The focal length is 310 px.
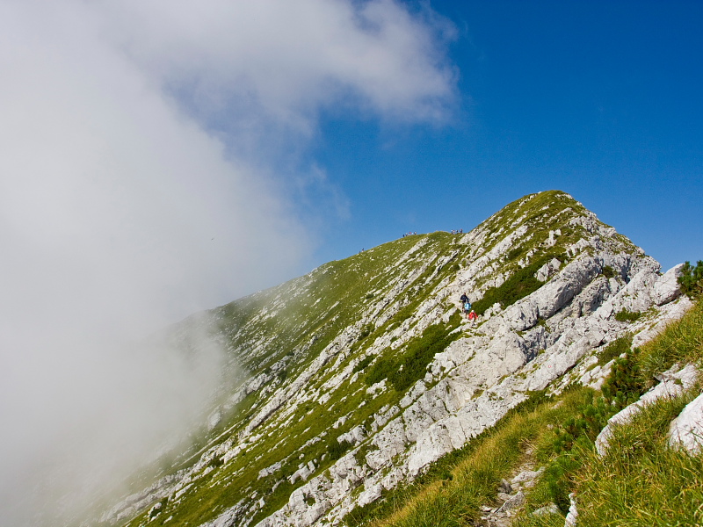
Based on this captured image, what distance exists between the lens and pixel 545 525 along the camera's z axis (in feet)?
17.0

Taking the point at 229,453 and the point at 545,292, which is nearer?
the point at 545,292

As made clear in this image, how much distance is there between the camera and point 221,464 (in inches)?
3020

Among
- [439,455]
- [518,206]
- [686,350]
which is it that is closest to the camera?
[686,350]

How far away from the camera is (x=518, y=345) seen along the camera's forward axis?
34610 millimetres

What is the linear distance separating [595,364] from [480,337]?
21.1 meters

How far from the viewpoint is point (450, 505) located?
7241 millimetres

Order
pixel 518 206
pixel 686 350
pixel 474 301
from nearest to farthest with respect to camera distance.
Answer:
pixel 686 350 → pixel 474 301 → pixel 518 206

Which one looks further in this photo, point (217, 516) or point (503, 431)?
point (217, 516)

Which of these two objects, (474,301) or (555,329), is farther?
(474,301)

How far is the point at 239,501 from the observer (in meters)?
52.2

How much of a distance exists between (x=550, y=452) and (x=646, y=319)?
1855 cm

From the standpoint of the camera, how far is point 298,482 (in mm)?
45855

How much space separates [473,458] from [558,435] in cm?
439

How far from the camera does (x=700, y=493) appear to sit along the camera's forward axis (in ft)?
10.6

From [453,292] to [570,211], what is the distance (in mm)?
25068

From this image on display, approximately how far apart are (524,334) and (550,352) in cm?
472

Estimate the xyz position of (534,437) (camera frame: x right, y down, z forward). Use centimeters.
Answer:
(603, 575, 1031)

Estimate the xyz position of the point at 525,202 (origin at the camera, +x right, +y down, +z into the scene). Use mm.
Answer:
(41787, -14504, 75165)

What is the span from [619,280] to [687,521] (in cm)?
4712

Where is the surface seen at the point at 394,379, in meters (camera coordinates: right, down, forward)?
(6.59, 17.91, 48.06)

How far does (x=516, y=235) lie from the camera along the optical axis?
191 feet

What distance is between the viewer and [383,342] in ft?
208
